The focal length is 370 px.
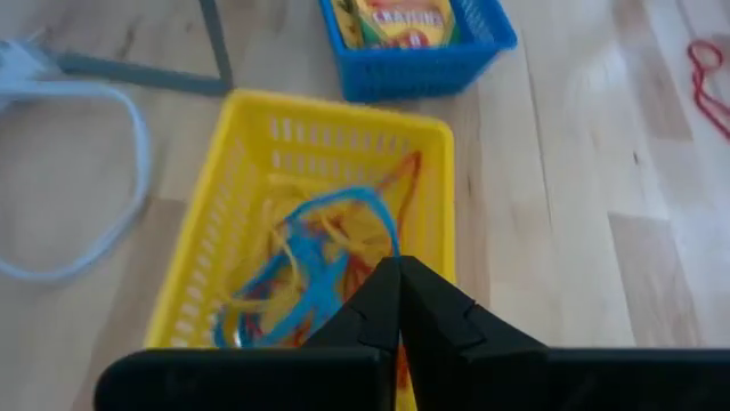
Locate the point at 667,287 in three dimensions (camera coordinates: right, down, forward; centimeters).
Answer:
(19.1, 5.0, 23.2)

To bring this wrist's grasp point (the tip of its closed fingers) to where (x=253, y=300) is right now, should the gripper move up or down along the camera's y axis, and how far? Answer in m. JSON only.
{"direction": "down", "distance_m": 0.023}

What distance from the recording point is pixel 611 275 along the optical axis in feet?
0.756

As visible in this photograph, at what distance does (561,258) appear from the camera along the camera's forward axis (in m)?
0.231

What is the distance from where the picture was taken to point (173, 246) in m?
0.203

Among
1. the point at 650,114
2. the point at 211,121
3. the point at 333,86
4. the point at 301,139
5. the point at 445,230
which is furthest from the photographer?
the point at 650,114

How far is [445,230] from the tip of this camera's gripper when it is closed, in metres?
0.061

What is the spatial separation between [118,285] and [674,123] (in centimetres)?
40.7

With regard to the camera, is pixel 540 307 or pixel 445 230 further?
pixel 540 307

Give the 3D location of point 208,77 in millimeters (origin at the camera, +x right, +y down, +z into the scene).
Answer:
(-109, -90, 251)

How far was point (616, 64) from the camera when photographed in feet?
1.039

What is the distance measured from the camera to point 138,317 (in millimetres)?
186

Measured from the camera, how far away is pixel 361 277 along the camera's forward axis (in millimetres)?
201

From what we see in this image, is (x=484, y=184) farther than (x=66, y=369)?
Yes

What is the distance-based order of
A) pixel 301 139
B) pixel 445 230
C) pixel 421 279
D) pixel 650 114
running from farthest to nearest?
pixel 650 114 > pixel 301 139 > pixel 445 230 > pixel 421 279

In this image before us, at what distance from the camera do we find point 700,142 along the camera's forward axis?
29.0 centimetres

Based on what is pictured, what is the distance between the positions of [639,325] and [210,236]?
0.246 meters

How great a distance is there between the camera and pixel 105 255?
19.6cm

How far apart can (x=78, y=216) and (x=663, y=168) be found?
15.37 inches

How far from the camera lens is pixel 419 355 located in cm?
8.0

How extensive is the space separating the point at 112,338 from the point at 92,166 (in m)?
0.103

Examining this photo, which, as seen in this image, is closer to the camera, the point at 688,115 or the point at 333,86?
the point at 333,86

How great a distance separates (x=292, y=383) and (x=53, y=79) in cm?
28.2

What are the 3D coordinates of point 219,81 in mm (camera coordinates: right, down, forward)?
(-100, -86, 247)

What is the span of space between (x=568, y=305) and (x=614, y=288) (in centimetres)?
3.5

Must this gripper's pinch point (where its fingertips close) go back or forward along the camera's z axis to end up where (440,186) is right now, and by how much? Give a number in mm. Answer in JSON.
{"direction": "forward", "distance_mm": 69}

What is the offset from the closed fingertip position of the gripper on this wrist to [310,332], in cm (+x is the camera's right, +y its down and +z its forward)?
(-3.6, 3.7, 5.9)
